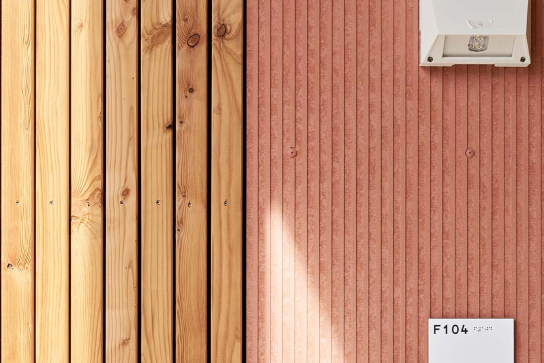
What's the z-distance of the light fixture shield from the camera? Answer in a sentence.
Answer: Relative to the camera, the light fixture shield sits at a depth of 1.81 m.
